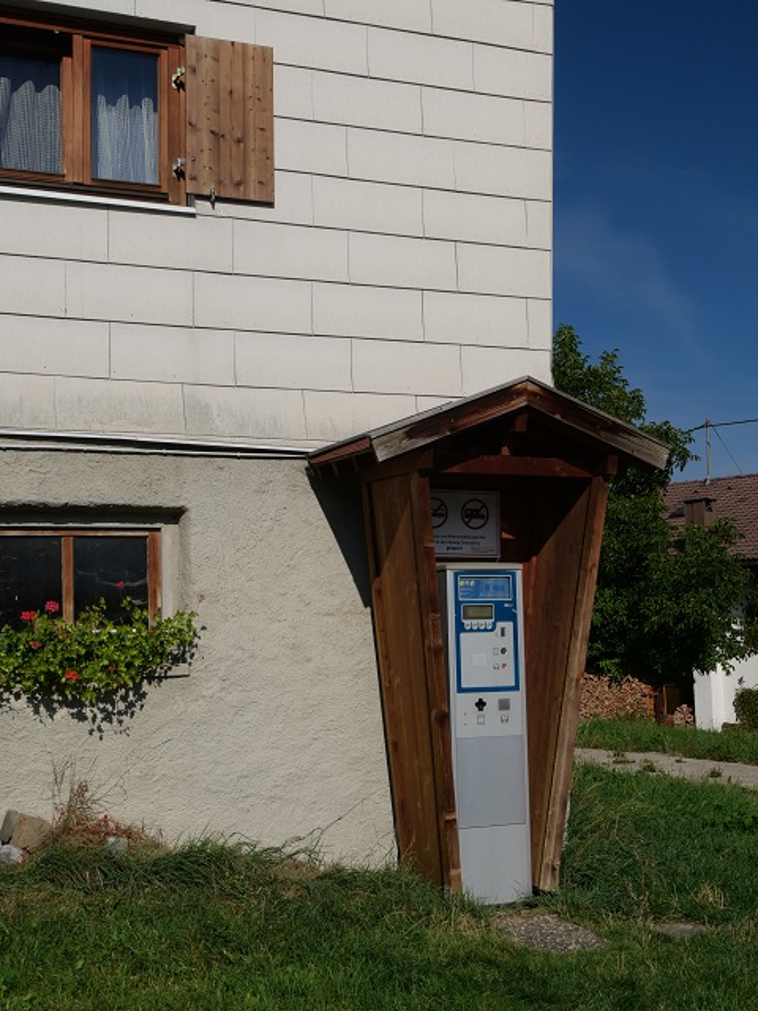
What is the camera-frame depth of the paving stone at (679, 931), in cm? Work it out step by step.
Edges: (653, 929), (705, 931)
True size parallel to the image plane ≈ 28.7 cm
Size in pixels = sqrt((705 - 653)^2 + (931 - 929)^2) = 52 px
Focal length ≈ 1300 px
Distance = focal length * true size / size in pixels = 1300 * 28.7 / 52 = 717.5 cm
